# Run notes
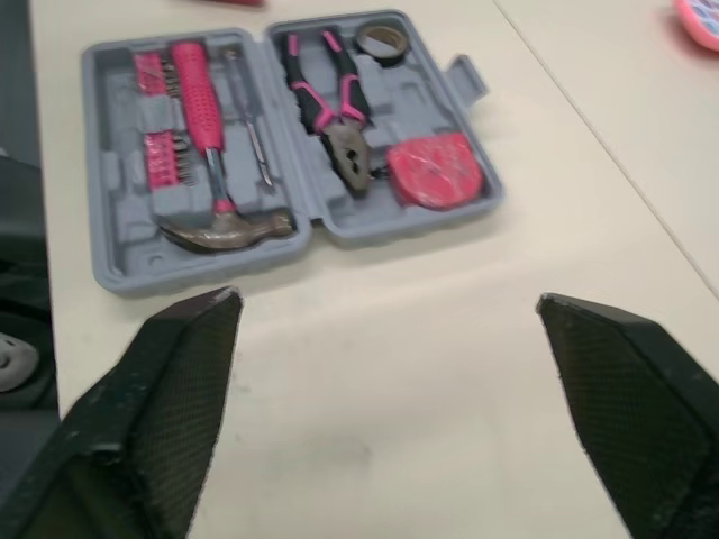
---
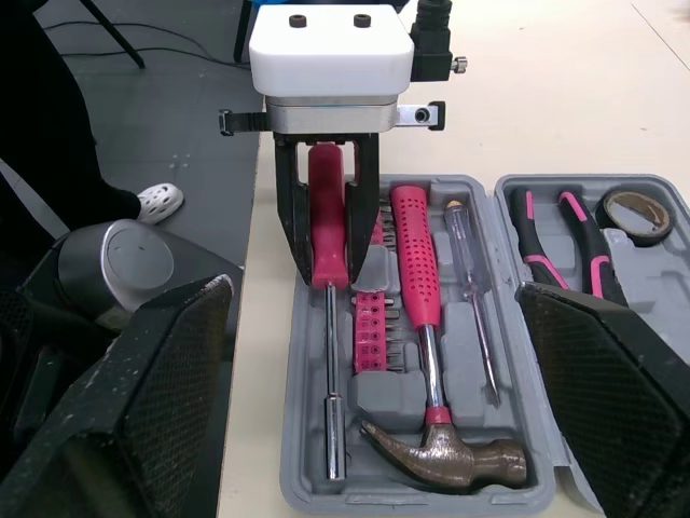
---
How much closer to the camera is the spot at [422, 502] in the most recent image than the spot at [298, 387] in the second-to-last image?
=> 63 mm.
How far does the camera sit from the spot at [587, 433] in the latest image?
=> 74 mm.
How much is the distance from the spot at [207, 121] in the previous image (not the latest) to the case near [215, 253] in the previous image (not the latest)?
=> 95 mm.
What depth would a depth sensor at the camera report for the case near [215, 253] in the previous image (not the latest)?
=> 250 mm.
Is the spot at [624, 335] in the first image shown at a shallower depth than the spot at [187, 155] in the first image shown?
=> Yes.
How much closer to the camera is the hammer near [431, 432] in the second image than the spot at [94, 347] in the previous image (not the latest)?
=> 45 mm.
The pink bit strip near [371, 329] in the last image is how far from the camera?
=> 221 mm.
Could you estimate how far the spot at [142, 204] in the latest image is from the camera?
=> 1087 mm.
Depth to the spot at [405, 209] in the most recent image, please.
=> 265 mm.
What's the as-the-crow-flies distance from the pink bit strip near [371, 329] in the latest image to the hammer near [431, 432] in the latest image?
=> 58 mm.
